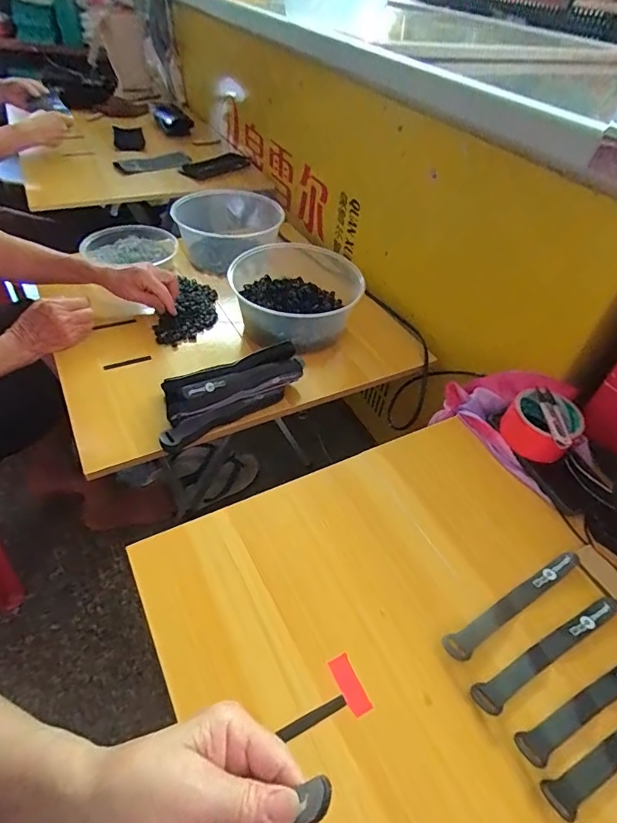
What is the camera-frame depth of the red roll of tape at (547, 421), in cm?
58.9
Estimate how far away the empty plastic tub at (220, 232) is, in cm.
103.9
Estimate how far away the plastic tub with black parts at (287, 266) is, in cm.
83.3
